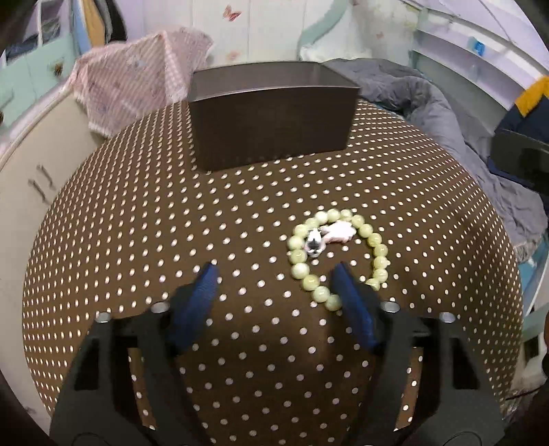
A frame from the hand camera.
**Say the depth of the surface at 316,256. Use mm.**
~127 mm

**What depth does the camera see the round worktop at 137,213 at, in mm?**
~143 mm

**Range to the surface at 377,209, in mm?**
~152 mm

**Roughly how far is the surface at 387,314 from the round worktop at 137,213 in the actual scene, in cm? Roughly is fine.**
~18 cm

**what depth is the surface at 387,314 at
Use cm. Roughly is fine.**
~7 cm

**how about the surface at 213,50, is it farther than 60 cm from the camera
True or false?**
True

